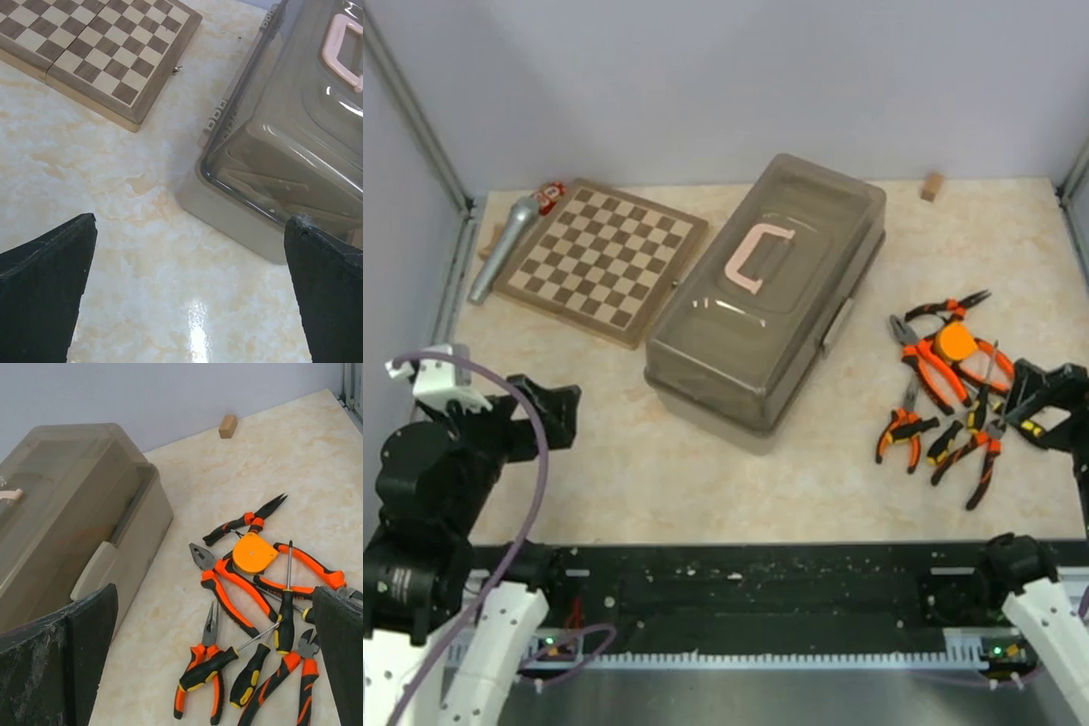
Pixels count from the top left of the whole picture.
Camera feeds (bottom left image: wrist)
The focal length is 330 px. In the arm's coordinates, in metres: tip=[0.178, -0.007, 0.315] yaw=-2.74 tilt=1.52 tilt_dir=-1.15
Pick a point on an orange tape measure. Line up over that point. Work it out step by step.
Orange tape measure: pixel (252, 552)
Where the gripper would land: (294, 714)
Error right in the image: about -0.031 m
Error up in the image: about 0.219 m
Image right, in the arm's axes = (cos(yaw), sin(yaw)) = (cos(-2.74), sin(-2.74)) = (-0.920, -0.391)
Image up, in the arm's axes = (-sin(yaw), cos(yaw)) = (0.391, -0.920)
Move = error right * image right + error up * image up = -0.031 * (-0.920, -0.391) + 0.219 * (0.391, -0.920) = (0.114, -0.189) m
New position = tip + move = (0.178, -0.007) + (0.114, -0.189) = (0.292, -0.196) m
Length of the move = sqrt(0.114^2 + (-0.189)^2) = 0.221 m
Lined up before moving (within 0.02 m)? 0.221 >= 0.02, so no
